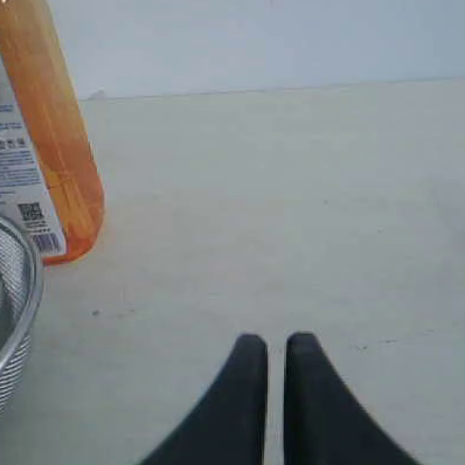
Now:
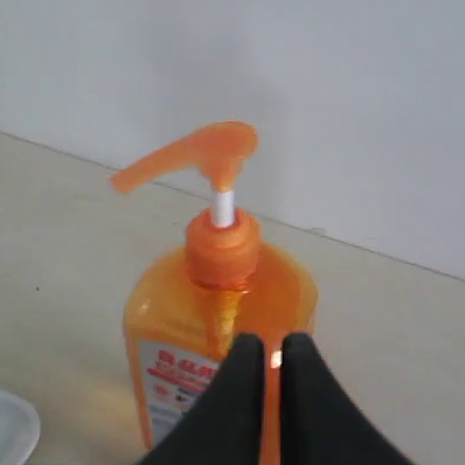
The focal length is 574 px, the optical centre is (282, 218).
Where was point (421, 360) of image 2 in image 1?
[192, 139]
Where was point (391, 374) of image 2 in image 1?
[168, 151]
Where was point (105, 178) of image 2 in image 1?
out of view
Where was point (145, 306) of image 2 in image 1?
out of view
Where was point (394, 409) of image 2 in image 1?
[173, 167]
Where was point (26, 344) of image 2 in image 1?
out of view
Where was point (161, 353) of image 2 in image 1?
out of view
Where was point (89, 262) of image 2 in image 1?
out of view
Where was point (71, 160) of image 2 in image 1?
out of view
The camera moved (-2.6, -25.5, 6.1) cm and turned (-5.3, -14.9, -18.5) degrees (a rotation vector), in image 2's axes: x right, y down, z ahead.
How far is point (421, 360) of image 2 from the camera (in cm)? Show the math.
In image 1: (192, 139)
Lens distortion: small
With the camera's turn undone = (192, 139) rotated by (5.3, 14.9, 18.5) degrees = (378, 84)
Shift in y = 84 - 360 = -276 px
Pixels from centre = 84 - 218 = -134 px
Depth = (focal length * move down - pixels from centre * move ahead) / shift = (574 * (-25.5) - (-134) * 6.1) / (-276) = (-14637 - (-817.4)) / (-276) = -13819.6 / (-276) = 50.1 cm
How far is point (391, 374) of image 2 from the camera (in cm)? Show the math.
In image 1: (168, 151)
Lens distortion: small
With the camera's turn undone = (168, 151) rotated by (5.3, 14.9, 18.5) degrees = (352, 89)
Shift in y = 89 - 374 = -285 px
Pixels from centre = 89 - 218 = -129 px
Depth = (focal length * move down - pixels from centre * move ahead) / shift = (574 * (-25.5) - (-129) * 6.1) / (-285) = (-14637 - (-786.9)) / (-285) = -13850.1 / (-285) = 48.6 cm
